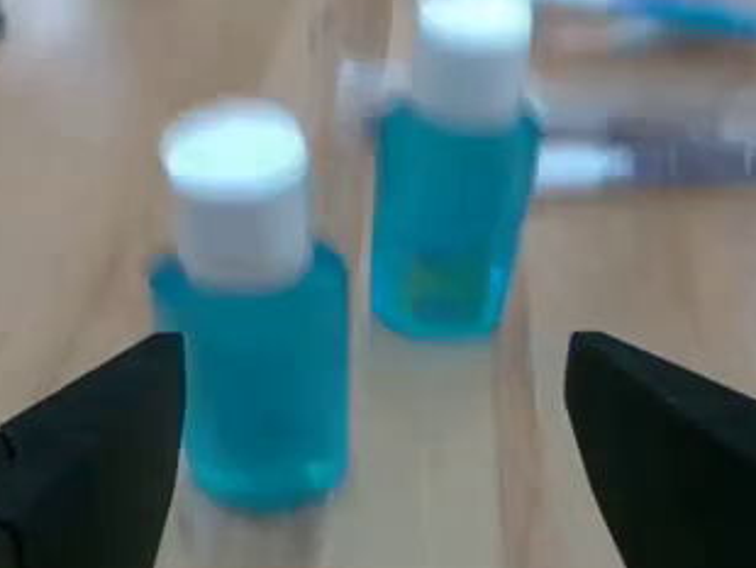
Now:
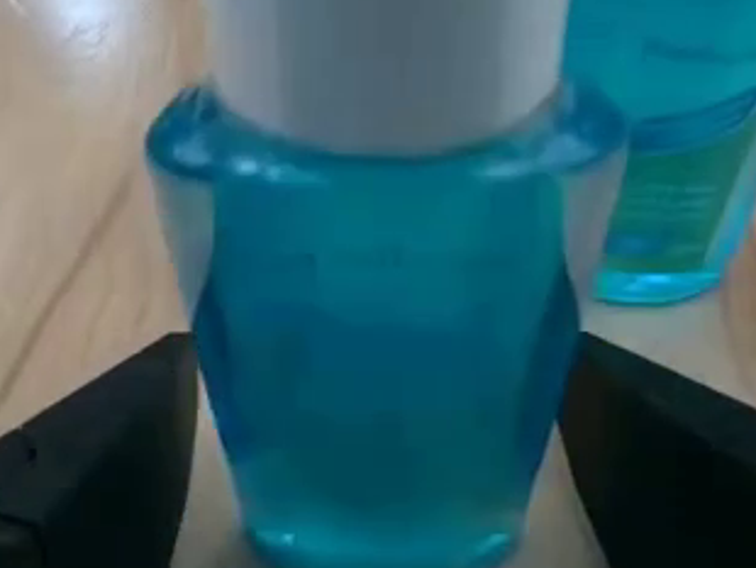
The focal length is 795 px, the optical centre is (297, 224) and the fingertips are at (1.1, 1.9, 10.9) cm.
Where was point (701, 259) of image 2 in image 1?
[475, 318]
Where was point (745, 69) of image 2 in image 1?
[476, 223]
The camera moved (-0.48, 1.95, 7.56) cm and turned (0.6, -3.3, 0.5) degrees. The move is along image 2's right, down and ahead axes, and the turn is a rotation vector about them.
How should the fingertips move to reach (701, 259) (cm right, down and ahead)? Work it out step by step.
In image 1: (475, 318)
Lens distortion: small
With the camera's turn undone = (475, 318) rotated by (-0.6, 3.3, -0.5) degrees = (525, 326)
Shift in x = 525 - 701 = -176 px
Pixels from centre = 525 - 297 = 228 px
Depth = (focal length * move right - pixels from centre * move ahead) / shift = (795 * (-0.48) - 228 * 7.56) / (-176) = (-381.6 - 1723.68) / (-176) = -2105.28 / (-176) = 12.0 cm
Right of the camera = (x - centre x) * depth / focal length = (701 - 297) * 12.0 / 795 = 6.1 cm
Down from the camera = (y - centre y) * depth / focal length = (259 - 224) * 12.0 / 795 = 0.5 cm
Offset = (right, down, depth) - fingertips = (6.1, 0.5, 12.0) - (1.1, 1.9, 10.9) = (5.0, -1.4, 1.1) cm
Between the fingers? no
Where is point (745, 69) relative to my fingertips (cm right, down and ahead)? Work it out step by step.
In image 1: (476, 223)
Lens distortion: small
With the camera's turn undone = (476, 223) rotated by (-0.6, 3.3, -0.5) degrees = (525, 230)
Shift in x = 525 - 745 = -220 px
Pixels from centre = 525 - 297 = 228 px
Depth = (focal length * move right - pixels from centre * move ahead) / shift = (795 * (-0.48) - 228 * 7.56) / (-220) = (-381.6 - 1723.68) / (-220) = -2105.28 / (-220) = 9.6 cm
Right of the camera = (x - centre x) * depth / focal length = (745 - 297) * 9.6 / 795 = 5.4 cm
Down from the camera = (y - centre y) * depth / focal length = (69 - 224) * 9.6 / 795 = -1.9 cm
Offset = (right, down, depth) - fingertips = (5.4, -1.9, 9.6) - (1.1, 1.9, 10.9) = (4.3, -3.8, -1.3) cm
Between the fingers? no
